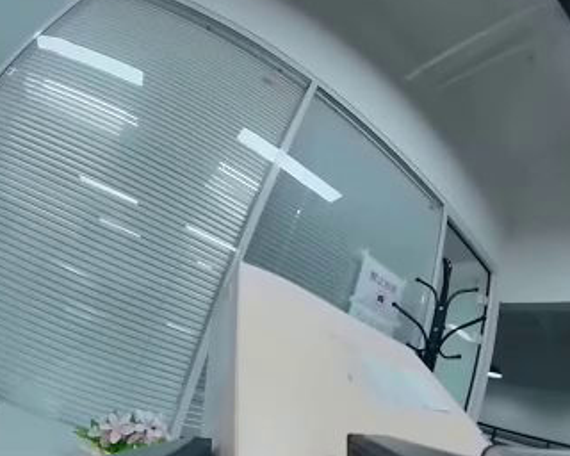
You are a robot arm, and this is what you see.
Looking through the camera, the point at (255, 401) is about 9.1 centimetres away.
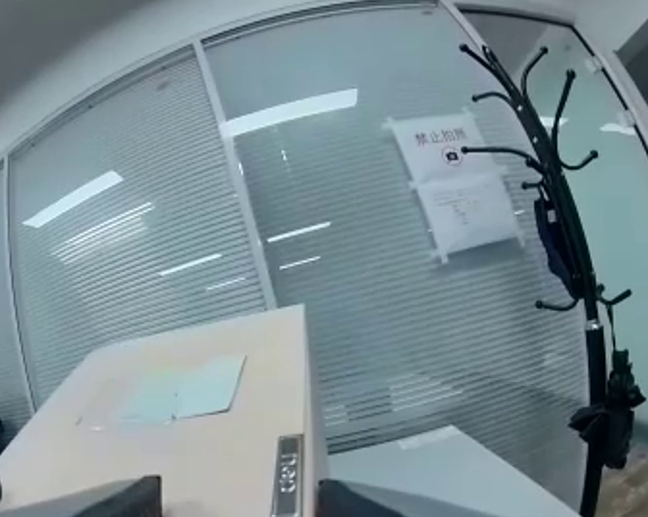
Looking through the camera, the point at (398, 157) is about 97.4 centimetres away.
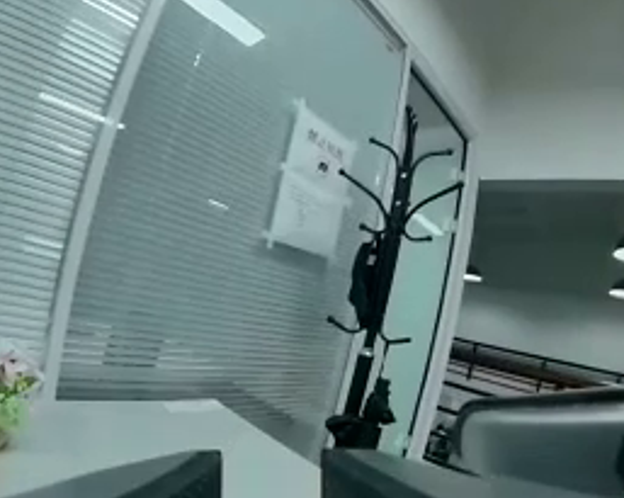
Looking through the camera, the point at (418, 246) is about 190.5 centimetres away.
